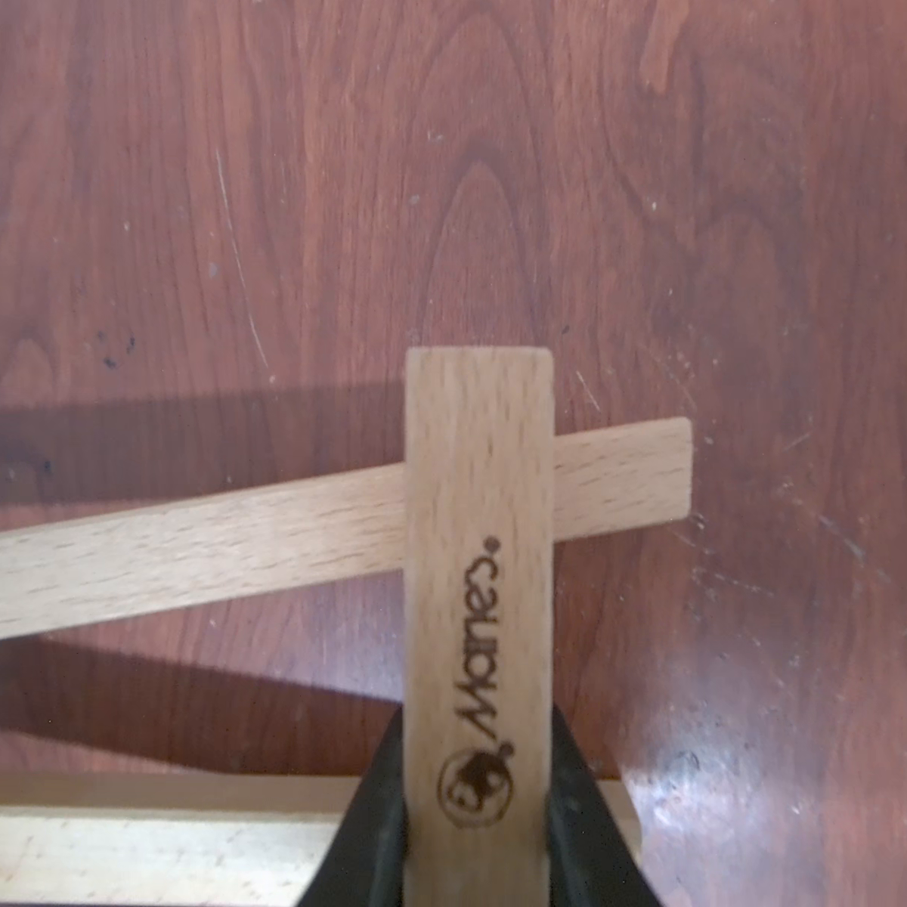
how much left or right till im lined up with the slanted leg at (171, 549)
Reply in plain English.
My estimate is 6.0 centimetres to the left.
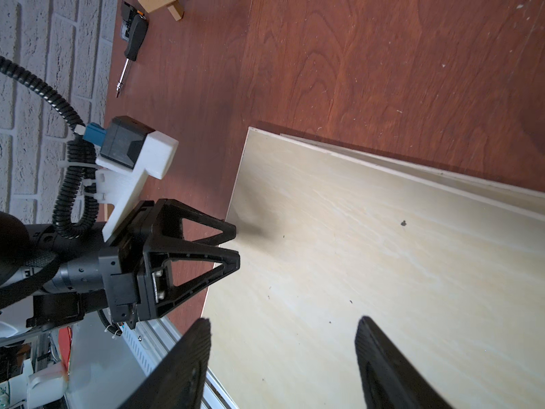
how much left or right till im lined up with the plywood board at (393, 283)
Reply in plain English.
My estimate is 8.7 centimetres to the right.
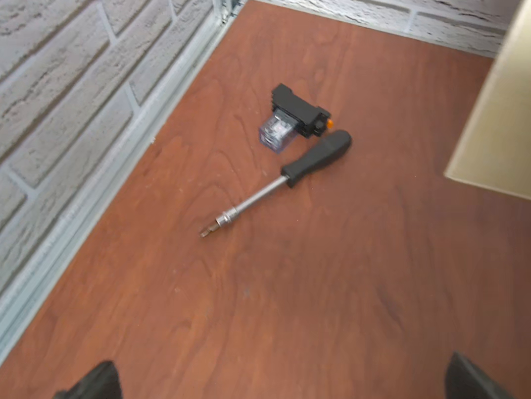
how much left or right till im lined up with the small relay block at (294, 119)
Reply in plain English.
My estimate is 0.9 centimetres to the right.
